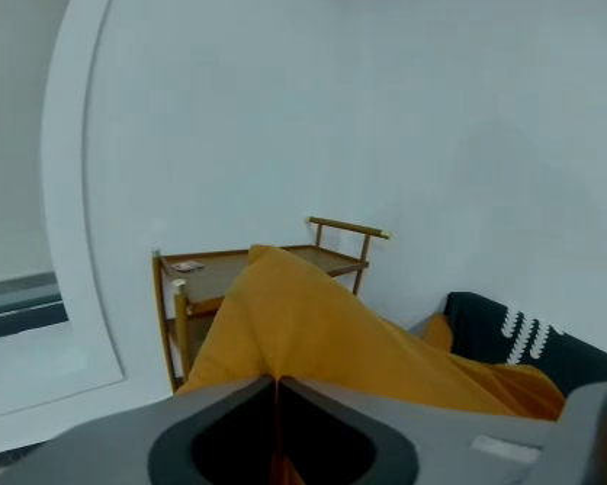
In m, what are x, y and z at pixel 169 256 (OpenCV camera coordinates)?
(-0.386, 0.032, 0.562)

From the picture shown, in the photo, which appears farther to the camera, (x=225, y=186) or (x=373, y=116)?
(x=373, y=116)

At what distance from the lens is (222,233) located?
690 millimetres

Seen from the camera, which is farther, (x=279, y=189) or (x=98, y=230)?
(x=279, y=189)

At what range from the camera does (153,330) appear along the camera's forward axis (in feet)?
1.804

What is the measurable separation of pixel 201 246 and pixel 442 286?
35.39 inches

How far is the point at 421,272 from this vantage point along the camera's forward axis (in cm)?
84.3

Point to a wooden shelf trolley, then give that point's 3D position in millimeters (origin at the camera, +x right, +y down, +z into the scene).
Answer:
(177, 325), at (-244, 159, 363)

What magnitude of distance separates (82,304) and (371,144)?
3.882ft

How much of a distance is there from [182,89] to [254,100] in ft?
0.802

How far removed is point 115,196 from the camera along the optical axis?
43.4cm

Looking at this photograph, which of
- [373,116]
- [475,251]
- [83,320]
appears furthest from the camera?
[373,116]

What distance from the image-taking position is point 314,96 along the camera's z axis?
85.8 cm

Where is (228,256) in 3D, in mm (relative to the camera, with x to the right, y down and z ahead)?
(-244, 42, 687)

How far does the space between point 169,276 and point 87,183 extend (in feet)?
1.008

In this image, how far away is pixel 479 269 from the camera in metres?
0.699

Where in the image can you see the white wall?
[472,122]

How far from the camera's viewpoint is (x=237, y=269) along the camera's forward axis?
1.912ft

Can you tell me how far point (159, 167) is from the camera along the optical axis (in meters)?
0.504
